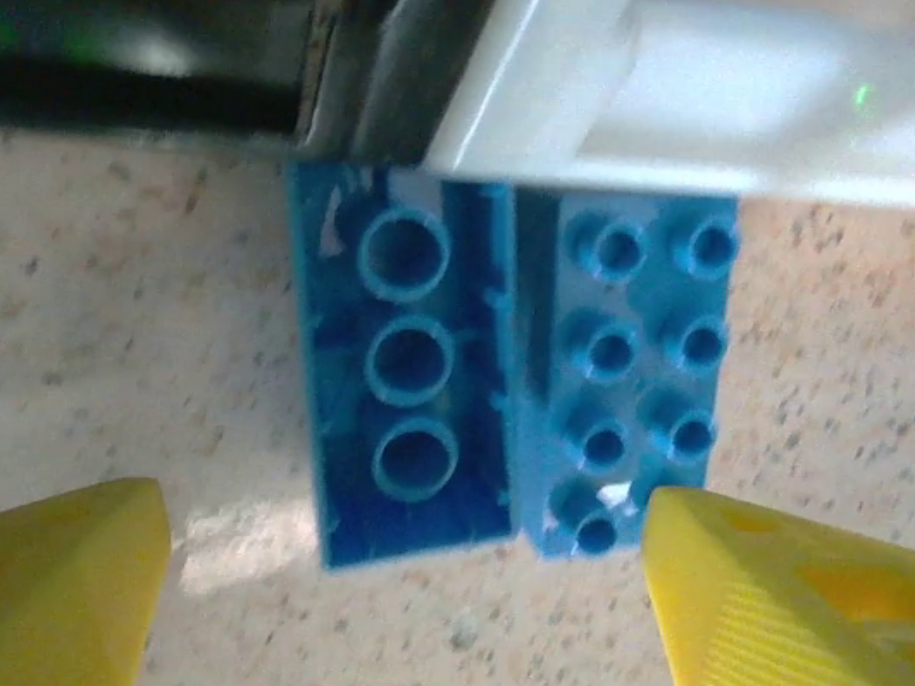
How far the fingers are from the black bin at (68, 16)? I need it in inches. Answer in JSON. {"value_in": 2.9}
